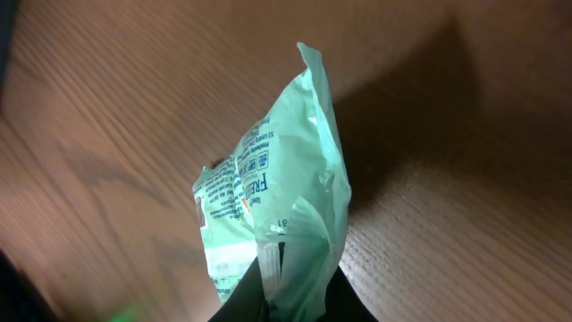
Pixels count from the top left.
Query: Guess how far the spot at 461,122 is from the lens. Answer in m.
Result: 0.115 metres
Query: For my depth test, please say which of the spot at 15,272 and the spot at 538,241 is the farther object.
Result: the spot at 15,272
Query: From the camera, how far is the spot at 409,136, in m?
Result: 0.124 metres
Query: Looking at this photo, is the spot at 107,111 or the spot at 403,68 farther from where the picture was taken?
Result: the spot at 107,111
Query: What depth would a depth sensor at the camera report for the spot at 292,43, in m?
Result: 0.139 metres
